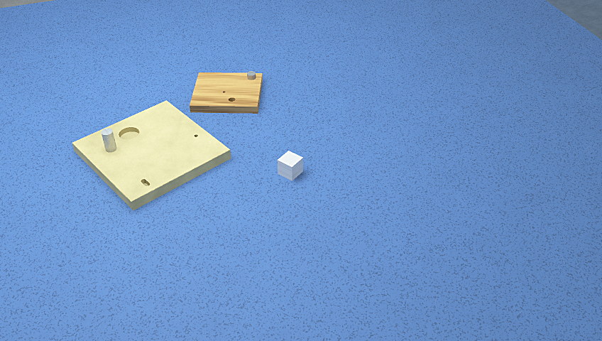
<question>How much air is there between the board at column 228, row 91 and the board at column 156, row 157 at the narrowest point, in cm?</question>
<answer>~1.9cm</answer>
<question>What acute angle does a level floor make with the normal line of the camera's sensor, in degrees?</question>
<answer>~41°</answer>
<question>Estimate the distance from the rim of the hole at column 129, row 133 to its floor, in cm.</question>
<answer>~0.8cm</answer>
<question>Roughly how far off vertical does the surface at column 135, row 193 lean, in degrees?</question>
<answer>~90°</answer>
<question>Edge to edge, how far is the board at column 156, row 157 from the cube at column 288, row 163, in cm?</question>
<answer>~7.0cm</answer>
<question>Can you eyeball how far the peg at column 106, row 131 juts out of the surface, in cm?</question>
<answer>~2.8cm</answer>
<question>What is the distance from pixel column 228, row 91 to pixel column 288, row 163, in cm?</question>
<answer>~20.0cm</answer>
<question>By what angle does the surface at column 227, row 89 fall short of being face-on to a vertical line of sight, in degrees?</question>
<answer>~1°</answer>
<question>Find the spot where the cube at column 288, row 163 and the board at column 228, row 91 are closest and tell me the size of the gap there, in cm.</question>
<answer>~12.2cm</answer>
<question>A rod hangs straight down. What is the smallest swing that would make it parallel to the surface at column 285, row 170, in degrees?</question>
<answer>~0°</answer>
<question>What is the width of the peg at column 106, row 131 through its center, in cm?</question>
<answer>~1.4cm</answer>
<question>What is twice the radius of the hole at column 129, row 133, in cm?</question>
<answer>~2.7cm</answer>
